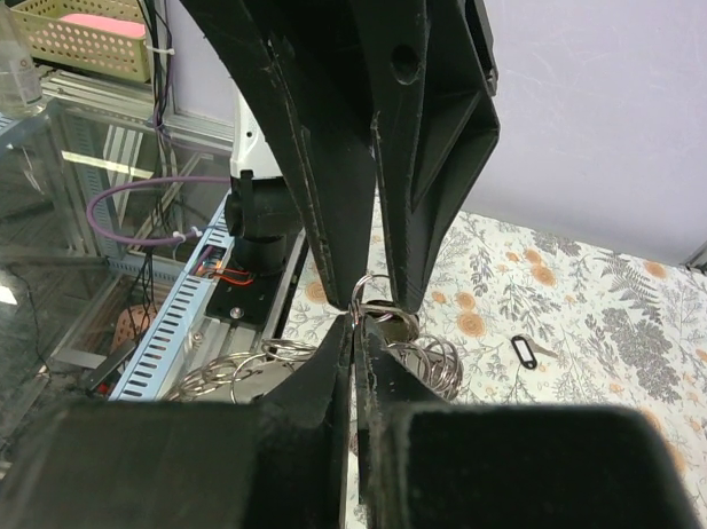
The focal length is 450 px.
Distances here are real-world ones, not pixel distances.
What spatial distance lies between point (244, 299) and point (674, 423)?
55.0 centimetres

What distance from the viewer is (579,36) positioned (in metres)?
0.617

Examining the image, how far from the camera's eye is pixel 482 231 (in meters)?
0.732

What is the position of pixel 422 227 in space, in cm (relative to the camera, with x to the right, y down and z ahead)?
(2.3, -1.3, 15.2)

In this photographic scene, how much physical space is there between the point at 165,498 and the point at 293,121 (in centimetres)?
12.4

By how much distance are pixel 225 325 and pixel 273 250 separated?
103 millimetres

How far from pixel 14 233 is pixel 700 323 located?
0.973 m

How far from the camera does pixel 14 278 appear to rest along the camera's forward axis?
1.629 ft

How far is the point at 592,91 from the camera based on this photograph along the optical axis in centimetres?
66.3

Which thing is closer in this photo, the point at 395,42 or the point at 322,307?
the point at 395,42

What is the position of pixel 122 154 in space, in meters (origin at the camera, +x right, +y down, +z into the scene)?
(-0.356, -0.170, 0.689)

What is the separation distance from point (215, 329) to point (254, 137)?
0.703 feet

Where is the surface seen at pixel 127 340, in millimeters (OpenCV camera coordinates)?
(-239, 81, 473)

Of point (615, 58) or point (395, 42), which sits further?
point (615, 58)

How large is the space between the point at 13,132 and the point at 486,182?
753mm

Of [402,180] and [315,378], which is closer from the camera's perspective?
[315,378]

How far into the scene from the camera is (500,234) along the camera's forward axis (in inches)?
29.02

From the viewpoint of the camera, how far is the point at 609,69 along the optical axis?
640 millimetres

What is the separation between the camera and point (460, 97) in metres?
0.154

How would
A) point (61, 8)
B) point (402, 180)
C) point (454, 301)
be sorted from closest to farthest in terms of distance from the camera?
point (402, 180) → point (454, 301) → point (61, 8)

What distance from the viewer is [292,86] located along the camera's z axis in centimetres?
13.5

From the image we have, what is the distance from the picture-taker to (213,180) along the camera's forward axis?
0.684 meters

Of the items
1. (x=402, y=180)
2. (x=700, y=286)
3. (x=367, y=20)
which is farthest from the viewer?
(x=700, y=286)
